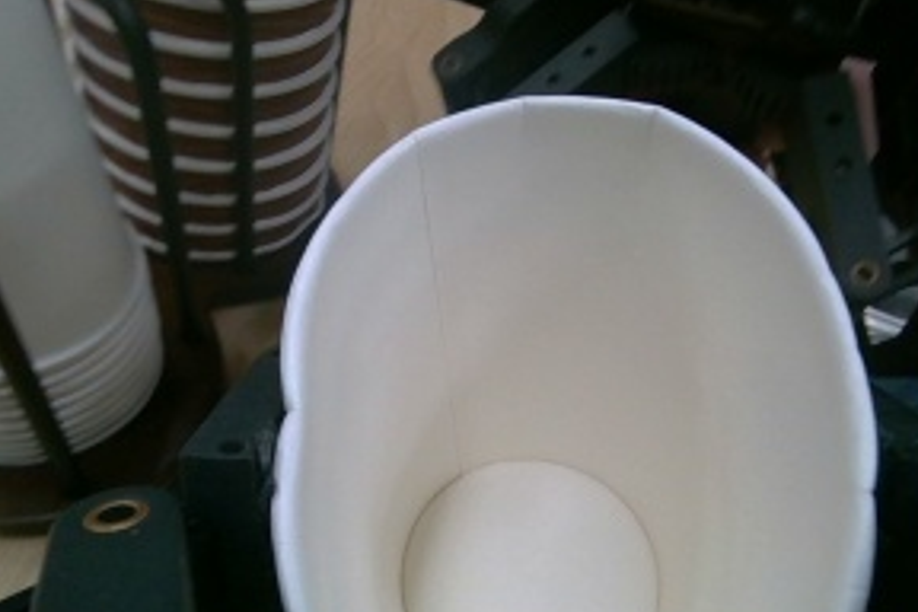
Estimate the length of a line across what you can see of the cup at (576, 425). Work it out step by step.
Real span ≈ 6.2 cm
Edges: (285, 425), (874, 425)
Span in the image = 874 − 285 = 589 px
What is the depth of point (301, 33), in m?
0.210
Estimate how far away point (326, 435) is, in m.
0.082
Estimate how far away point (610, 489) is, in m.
0.128
